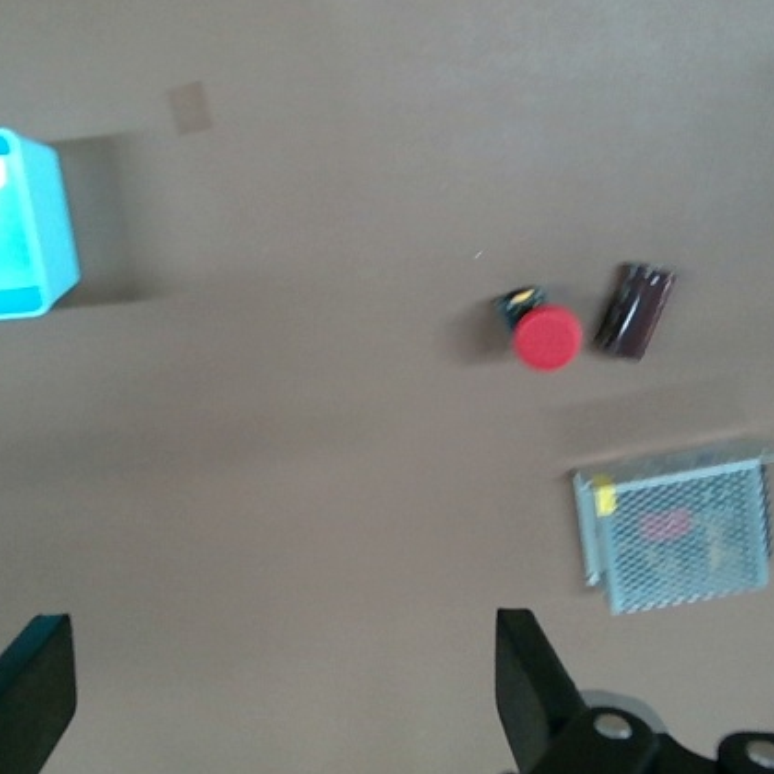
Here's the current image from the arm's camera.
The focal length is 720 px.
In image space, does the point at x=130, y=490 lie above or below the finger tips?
In the image, the point at x=130, y=490 is above the finger tips.
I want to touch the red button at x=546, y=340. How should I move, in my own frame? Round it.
Estimate: 13 cm to the right, 5 cm up and 26 cm forward.
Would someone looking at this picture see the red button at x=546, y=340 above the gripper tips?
Yes.
